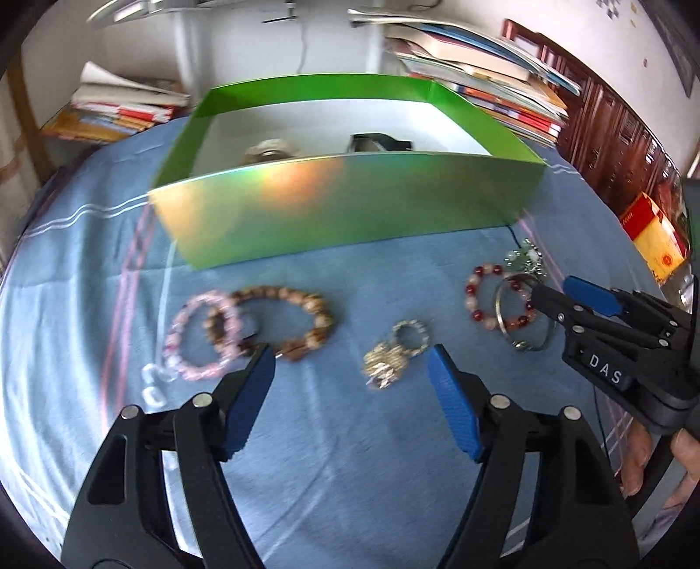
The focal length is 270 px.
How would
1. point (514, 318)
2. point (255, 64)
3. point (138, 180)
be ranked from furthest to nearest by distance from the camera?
point (255, 64), point (138, 180), point (514, 318)

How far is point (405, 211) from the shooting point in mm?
172

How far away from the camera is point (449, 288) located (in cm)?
17.5

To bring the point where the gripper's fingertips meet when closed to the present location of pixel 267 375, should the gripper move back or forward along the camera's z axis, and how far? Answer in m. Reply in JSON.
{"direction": "back", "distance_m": 0.029}

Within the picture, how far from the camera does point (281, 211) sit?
0.15m

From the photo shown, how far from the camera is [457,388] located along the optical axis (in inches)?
3.17

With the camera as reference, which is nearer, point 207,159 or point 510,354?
point 510,354

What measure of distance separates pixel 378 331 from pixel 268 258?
88mm

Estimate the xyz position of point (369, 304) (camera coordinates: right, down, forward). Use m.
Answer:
(0.012, 0.016, 0.164)

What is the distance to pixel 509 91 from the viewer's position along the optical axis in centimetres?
27.6

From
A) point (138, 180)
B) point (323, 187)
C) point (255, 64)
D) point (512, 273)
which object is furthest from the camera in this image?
point (255, 64)

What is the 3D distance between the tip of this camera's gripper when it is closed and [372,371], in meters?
0.02

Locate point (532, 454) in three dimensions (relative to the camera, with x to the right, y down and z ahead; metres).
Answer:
(0.110, 0.107, 0.108)

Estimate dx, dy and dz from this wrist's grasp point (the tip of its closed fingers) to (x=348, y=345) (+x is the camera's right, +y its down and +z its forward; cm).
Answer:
(0.0, 0.3, 1.8)

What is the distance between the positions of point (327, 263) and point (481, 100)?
376 millimetres

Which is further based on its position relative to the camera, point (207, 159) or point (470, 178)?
point (207, 159)

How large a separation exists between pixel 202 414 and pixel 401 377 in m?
0.11

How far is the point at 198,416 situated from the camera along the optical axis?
6.1 centimetres

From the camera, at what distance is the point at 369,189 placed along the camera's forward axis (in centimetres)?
14.9

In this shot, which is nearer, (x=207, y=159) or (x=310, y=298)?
(x=310, y=298)

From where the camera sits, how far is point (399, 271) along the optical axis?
0.18 meters

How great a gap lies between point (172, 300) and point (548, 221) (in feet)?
1.16

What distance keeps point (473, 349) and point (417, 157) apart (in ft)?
0.39

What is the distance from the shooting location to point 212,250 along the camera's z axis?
0.510 ft

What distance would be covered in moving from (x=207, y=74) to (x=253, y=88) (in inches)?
12.03

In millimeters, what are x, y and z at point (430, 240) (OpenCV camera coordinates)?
(61, -29, 198)

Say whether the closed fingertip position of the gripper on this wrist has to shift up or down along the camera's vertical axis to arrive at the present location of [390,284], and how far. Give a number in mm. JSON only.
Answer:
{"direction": "up", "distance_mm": 31}
